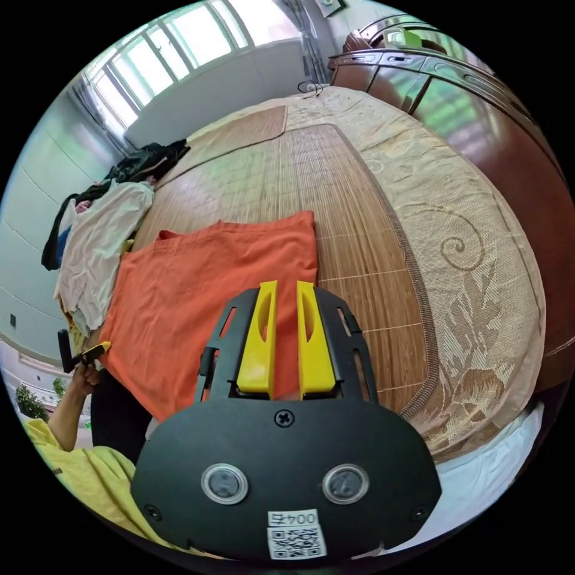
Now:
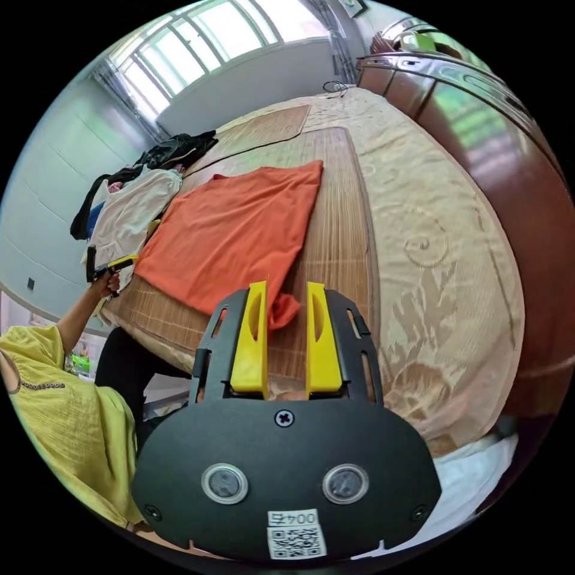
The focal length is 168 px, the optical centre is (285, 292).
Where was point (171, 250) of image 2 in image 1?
[149, 275]
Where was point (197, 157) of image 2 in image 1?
[169, 166]
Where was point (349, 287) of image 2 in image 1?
[396, 300]
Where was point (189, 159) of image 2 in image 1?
[160, 169]
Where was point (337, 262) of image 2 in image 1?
[376, 271]
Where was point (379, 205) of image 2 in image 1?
[400, 205]
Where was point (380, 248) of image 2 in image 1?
[416, 253]
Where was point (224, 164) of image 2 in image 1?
[202, 170]
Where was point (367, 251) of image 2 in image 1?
[405, 258]
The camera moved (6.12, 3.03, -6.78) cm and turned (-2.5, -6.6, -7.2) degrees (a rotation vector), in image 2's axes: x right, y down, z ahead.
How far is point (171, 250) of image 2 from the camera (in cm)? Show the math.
Match in image 1: (149, 275)
Lens distortion: too large to triangulate
Estimated depth: about 42.3 cm
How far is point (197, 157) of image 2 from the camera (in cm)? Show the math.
Match in image 1: (169, 166)
Lens distortion: too large to triangulate
Estimated depth: about 72.8 cm
